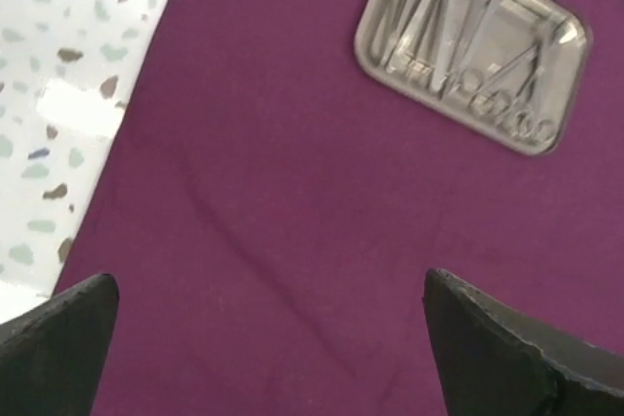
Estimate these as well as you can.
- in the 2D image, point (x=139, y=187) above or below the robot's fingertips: above
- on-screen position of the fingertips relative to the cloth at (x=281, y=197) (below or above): below
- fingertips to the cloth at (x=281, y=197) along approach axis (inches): 9.0
